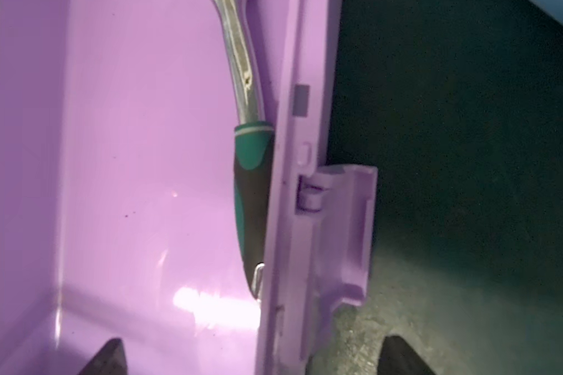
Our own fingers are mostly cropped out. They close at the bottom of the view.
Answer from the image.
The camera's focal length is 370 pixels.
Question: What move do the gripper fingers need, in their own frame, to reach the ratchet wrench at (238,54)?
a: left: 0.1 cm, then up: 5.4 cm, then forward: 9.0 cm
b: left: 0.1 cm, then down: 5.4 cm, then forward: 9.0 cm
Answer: a

